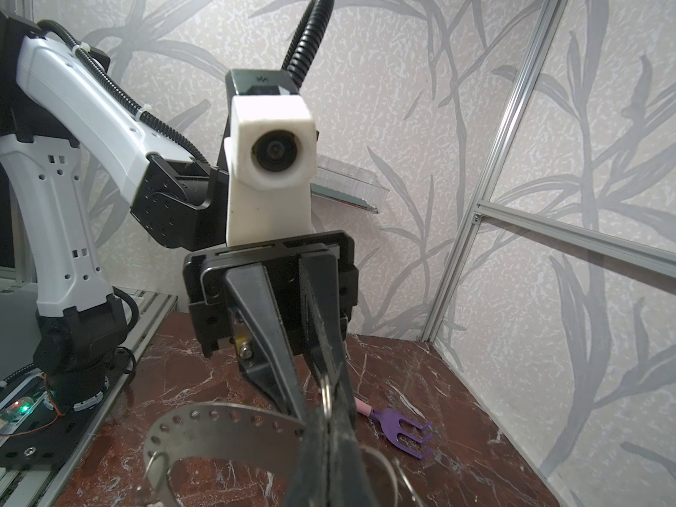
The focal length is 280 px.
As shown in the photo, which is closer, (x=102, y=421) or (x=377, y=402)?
(x=102, y=421)

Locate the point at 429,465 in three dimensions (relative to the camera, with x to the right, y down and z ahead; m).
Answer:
(0.148, 0.324, 0.470)

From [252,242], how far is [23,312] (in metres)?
0.653

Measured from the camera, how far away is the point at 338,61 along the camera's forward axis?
2.073 feet

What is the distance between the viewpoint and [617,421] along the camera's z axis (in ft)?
1.537

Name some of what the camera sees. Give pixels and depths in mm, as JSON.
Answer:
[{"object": "lit circuit board", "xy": [14, 412], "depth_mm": 346}]

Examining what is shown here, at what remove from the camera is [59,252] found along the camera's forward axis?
0.313 metres

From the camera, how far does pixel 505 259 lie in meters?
0.706

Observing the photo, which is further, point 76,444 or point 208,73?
point 208,73

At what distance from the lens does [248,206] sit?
15.5cm

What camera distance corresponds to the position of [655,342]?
0.446 m

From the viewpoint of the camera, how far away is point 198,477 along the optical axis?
1.162 feet

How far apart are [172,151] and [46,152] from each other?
0.169 metres

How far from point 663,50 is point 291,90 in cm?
71.3

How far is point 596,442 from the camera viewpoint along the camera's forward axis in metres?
0.486

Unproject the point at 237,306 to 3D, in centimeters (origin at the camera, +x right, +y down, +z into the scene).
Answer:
(-5.0, 2.4, 13.8)

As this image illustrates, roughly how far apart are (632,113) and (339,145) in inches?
20.99

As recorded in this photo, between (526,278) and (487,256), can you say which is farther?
(487,256)
